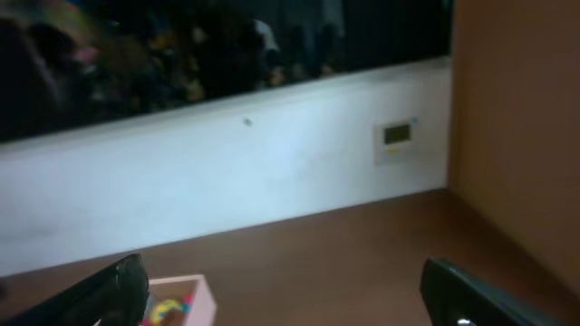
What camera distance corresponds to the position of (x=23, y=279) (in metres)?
0.87

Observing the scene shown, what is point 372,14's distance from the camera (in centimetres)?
69.6

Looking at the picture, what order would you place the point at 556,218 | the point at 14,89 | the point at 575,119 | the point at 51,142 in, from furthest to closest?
1. the point at 51,142
2. the point at 14,89
3. the point at 556,218
4. the point at 575,119

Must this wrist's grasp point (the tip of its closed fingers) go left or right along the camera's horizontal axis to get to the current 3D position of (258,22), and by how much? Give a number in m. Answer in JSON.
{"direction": "left", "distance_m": 0.066}

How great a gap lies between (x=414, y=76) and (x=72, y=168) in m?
0.94

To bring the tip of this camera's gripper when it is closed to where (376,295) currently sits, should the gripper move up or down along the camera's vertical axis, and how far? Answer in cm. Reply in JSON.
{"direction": "down", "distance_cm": 25.2}

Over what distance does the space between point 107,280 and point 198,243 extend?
2.847 feet

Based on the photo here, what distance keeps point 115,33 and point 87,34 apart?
0.203 ft

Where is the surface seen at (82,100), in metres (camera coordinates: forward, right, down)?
(0.716, -0.505, -0.153)

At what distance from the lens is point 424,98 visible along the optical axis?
0.79 m

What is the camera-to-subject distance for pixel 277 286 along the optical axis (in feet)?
2.28

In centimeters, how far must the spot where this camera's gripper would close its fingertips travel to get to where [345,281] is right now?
64.2

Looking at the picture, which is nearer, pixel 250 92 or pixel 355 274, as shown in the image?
pixel 355 274

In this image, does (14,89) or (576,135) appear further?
(14,89)

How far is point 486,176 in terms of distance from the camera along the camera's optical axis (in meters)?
0.75

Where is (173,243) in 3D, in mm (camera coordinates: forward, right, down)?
(905, -352, 251)

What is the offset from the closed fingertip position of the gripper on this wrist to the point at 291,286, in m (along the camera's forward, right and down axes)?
(0.593, 0.010, 0.257)

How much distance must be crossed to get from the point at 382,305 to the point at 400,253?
0.527 ft

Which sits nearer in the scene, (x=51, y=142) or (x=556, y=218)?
(x=556, y=218)

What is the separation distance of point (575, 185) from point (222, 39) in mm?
768

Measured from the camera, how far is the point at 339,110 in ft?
2.57

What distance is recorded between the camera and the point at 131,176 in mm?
812

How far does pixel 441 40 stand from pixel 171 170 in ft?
2.59

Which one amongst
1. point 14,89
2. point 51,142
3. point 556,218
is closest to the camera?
point 556,218

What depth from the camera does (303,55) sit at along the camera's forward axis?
71.8 cm

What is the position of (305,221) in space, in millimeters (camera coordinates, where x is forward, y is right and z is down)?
(894, 56, 180)

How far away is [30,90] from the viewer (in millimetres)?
695
